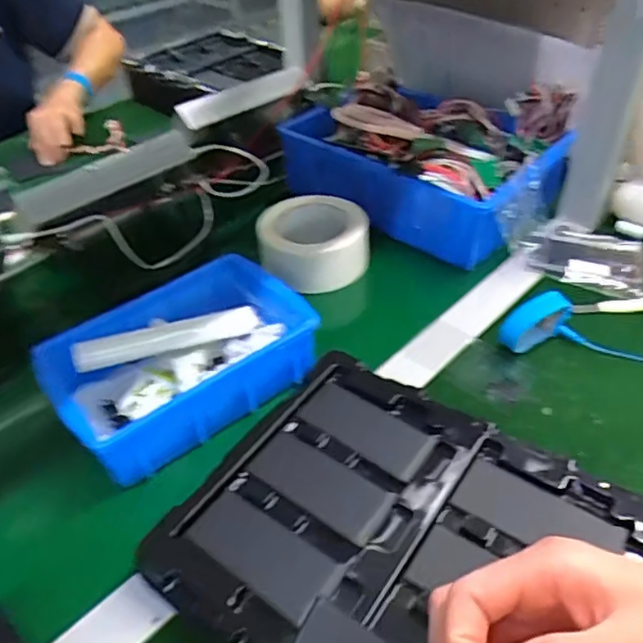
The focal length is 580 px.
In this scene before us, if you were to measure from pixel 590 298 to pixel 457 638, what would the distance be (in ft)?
1.358

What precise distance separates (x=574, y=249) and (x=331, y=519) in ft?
1.308

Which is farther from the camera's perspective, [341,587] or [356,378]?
[356,378]

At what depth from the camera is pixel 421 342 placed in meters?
0.541

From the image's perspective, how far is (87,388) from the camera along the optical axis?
0.476m

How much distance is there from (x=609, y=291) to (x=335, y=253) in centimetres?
26.7

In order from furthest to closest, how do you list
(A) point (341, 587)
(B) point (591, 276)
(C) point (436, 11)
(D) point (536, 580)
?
(C) point (436, 11) → (B) point (591, 276) → (A) point (341, 587) → (D) point (536, 580)

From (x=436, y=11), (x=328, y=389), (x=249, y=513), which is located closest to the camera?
(x=249, y=513)

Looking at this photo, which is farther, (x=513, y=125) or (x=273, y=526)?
(x=513, y=125)

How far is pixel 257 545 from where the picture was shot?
366 mm

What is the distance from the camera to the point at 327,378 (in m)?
0.466

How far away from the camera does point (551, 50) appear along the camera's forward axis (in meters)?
0.617

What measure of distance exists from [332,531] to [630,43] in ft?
2.017

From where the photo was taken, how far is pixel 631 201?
2.075 ft

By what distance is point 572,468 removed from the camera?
390 millimetres

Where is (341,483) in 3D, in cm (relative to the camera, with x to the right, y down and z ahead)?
(1.3, 11.1, 39.7)

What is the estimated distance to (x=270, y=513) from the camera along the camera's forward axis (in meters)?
0.383

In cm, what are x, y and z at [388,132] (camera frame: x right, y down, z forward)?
(7.6, -21.4, 65.8)

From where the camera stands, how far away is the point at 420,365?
51.8 centimetres

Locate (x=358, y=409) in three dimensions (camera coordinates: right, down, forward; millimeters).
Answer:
(28, 67, 442)

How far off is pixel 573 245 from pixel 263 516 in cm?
43.4

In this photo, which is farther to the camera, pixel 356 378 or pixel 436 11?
pixel 436 11

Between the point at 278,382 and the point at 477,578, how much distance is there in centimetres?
27.0
